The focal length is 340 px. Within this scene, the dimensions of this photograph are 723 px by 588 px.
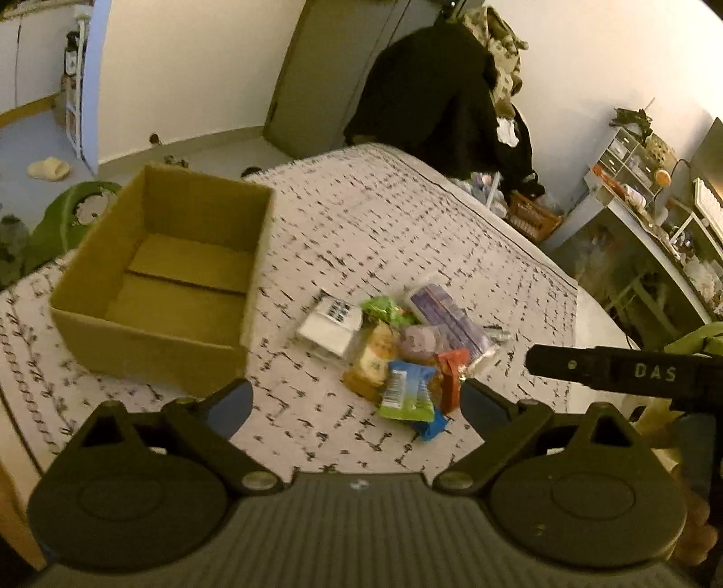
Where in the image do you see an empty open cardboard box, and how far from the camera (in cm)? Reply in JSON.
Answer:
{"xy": [167, 276], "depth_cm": 32.2}

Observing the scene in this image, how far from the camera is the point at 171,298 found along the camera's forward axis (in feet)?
1.018

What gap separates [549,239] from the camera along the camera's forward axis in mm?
827

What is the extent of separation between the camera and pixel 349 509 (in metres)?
0.052

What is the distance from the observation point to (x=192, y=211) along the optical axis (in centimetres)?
33.7

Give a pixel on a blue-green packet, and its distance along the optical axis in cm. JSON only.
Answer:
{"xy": [407, 391], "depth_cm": 29.7}

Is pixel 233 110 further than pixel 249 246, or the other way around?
pixel 233 110

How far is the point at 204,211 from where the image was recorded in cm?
33.9

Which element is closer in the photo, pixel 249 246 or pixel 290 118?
pixel 249 246

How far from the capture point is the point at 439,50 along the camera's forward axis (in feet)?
2.025

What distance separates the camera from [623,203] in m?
0.583

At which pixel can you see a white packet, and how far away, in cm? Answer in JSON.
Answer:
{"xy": [332, 328], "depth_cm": 34.4}

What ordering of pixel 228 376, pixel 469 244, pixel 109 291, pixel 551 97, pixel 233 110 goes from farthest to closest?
pixel 233 110 > pixel 551 97 > pixel 469 244 > pixel 109 291 > pixel 228 376

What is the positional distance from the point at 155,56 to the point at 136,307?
46.59 inches

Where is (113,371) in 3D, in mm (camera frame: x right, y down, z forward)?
(-205, 59, 223)

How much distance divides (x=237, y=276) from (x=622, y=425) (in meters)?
0.362

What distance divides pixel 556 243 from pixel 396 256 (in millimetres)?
601

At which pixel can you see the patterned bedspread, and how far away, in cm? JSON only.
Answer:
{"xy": [407, 217], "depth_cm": 57.2}

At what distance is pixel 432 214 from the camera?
0.609 m

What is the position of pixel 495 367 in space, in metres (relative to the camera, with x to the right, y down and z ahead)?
(0.172, 0.083, 0.393)

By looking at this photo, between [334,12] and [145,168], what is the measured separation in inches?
55.73
